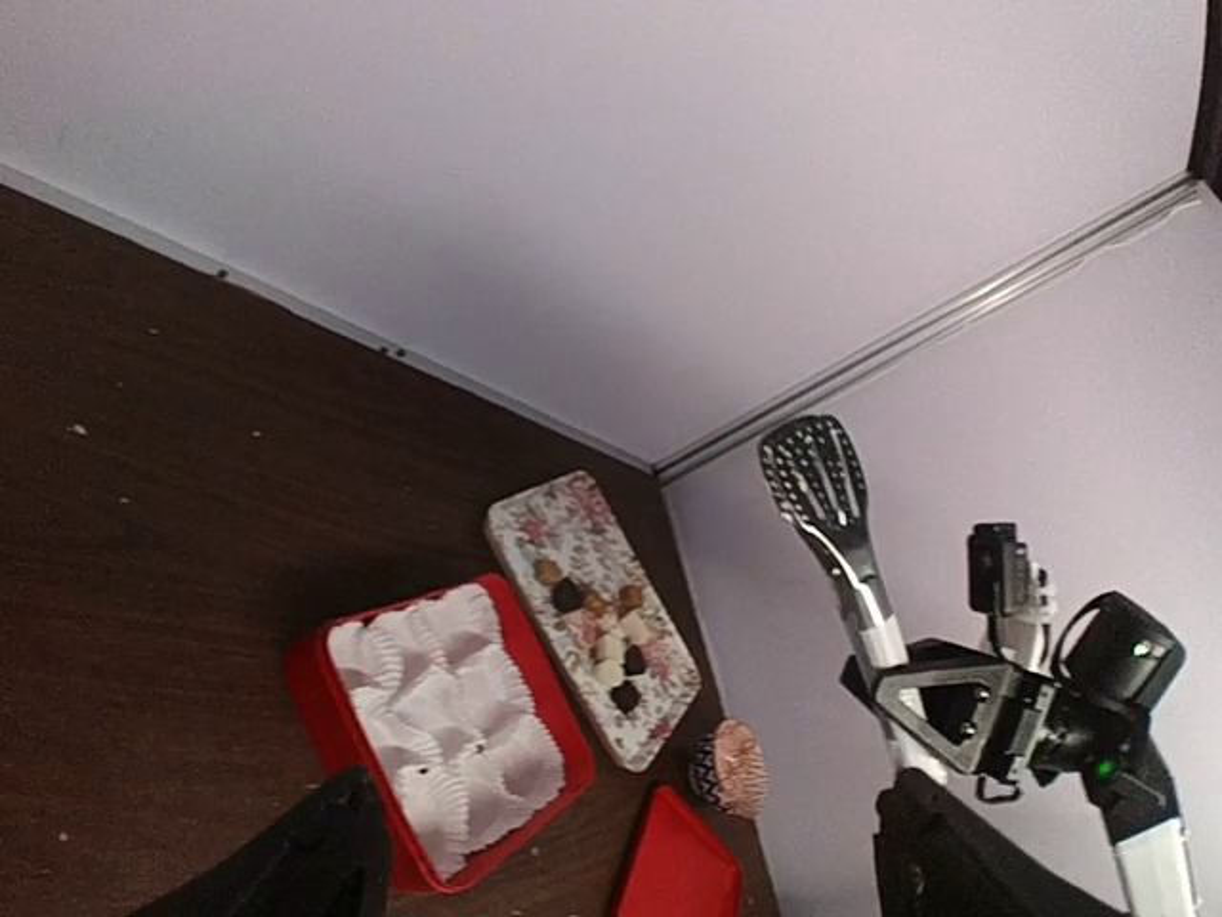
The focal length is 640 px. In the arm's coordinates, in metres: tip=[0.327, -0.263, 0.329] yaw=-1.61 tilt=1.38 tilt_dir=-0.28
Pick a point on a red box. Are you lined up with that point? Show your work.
Red box: at (316, 686)
Going straight down, the gripper lands at: (152, 864)
Gap right in the picture ≈ 0.051 m
Gap up in the picture ≈ 0.133 m
Picture right, in the arm's axes = (cos(yaw), sin(yaw)) = (cos(-1.61), sin(-1.61)) = (-0.039, -0.999)
Picture up, in the arm's axes = (-sin(yaw), cos(yaw)) = (0.999, -0.039)
Move = gap right × picture right + gap up × picture up = 0.051 × (-0.039, -0.999) + 0.133 × (0.999, -0.039) = (0.131, -0.056) m
New position = tip + move = (0.327, -0.263) + (0.131, -0.056) = (0.458, -0.319) m
Distance to move = √(0.131² + (-0.056)²) = 0.142 m
Lined up (within 0.02 m)? 0.142 ≥ 0.02, so no
